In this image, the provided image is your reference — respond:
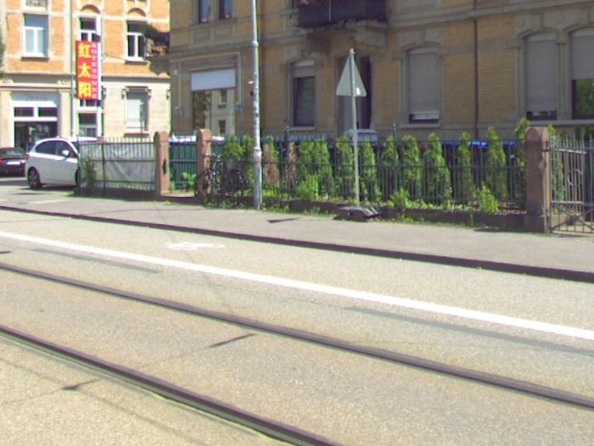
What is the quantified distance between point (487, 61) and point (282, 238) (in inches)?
326

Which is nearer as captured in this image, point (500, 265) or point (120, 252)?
point (500, 265)

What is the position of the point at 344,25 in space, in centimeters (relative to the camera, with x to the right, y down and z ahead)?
(131, -528, 2075)

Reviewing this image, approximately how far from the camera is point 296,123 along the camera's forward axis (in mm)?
24346

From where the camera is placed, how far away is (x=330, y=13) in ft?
68.8

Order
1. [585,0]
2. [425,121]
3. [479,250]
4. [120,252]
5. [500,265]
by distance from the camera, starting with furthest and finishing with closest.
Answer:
1. [425,121]
2. [585,0]
3. [120,252]
4. [479,250]
5. [500,265]

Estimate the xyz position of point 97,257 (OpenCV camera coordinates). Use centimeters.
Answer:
(-290, 47, 1170)

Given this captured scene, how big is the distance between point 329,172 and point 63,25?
33.0m

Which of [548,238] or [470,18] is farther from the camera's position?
[470,18]

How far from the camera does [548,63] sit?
692 inches

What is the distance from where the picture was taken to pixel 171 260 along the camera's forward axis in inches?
439

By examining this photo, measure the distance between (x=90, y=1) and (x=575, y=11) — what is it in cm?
3349

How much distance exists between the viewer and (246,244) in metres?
12.8

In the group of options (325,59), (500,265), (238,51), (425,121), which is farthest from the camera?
(238,51)

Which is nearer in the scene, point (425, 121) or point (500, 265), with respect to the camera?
point (500, 265)

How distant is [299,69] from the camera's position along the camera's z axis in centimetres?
2344

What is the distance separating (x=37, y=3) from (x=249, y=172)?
30641 mm

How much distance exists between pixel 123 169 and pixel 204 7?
32.0 ft

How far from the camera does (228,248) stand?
12.8 meters

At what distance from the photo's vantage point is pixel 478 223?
12.4 metres

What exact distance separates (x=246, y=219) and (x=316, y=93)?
26.0 feet

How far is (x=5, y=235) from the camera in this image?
15.3m

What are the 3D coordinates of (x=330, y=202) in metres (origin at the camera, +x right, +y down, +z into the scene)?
(0.68, -0.40, 15.54)
